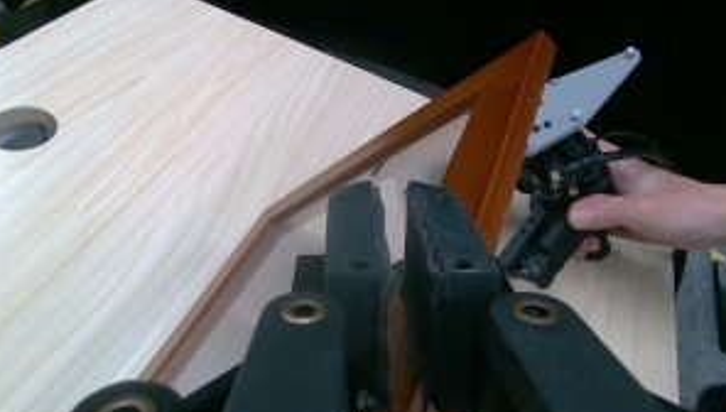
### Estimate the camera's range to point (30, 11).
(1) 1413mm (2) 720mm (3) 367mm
1

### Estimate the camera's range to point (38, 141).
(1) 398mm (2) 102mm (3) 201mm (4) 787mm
1

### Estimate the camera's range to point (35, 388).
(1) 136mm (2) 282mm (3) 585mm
2

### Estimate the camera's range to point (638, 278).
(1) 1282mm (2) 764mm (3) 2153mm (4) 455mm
4

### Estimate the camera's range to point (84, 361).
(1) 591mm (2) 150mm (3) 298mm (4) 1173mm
3

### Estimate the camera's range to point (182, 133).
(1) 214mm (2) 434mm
2

